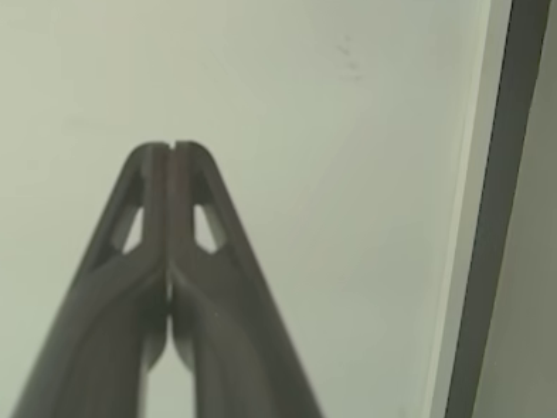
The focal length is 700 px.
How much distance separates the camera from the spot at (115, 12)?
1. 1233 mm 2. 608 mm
2
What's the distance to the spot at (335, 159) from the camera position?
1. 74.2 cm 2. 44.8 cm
1
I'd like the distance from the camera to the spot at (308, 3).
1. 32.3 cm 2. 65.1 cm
2
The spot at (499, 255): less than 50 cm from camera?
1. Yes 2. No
2
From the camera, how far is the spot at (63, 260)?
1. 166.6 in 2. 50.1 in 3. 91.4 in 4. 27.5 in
4
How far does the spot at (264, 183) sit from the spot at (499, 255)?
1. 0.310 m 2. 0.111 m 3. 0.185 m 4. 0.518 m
1
